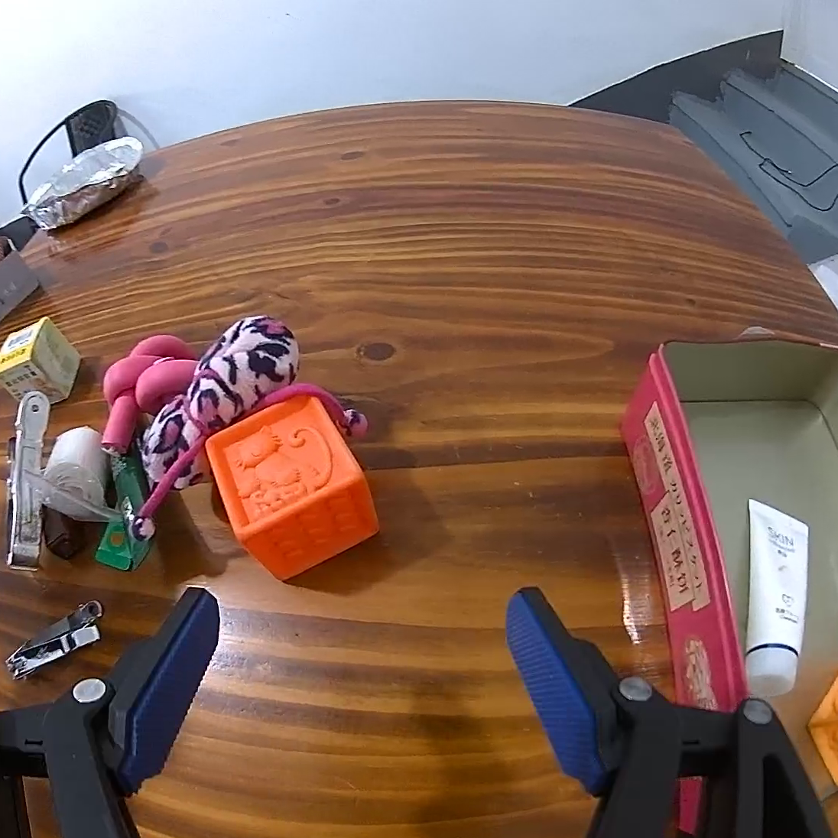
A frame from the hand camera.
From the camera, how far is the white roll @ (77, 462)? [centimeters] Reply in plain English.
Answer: The z-distance from the camera to the white roll @ (77, 462) is 21.6 cm.
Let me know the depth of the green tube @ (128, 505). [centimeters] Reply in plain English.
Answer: The distance from the camera to the green tube @ (128, 505) is 21.0 cm.
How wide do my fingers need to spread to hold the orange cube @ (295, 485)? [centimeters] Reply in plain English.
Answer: Width-wise, the orange cube @ (295, 485) comes in at 5.3 cm.
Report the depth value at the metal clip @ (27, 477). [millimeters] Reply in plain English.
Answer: The metal clip @ (27, 477) lies at roughly 211 mm from the camera.
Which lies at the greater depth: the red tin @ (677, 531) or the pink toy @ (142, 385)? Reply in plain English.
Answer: Of the red tin @ (677, 531) and the pink toy @ (142, 385), the more distant from the viewpoint is the pink toy.
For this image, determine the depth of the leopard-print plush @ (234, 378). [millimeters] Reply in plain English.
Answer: In camera coordinates, the leopard-print plush @ (234, 378) has a depth of 188 mm.
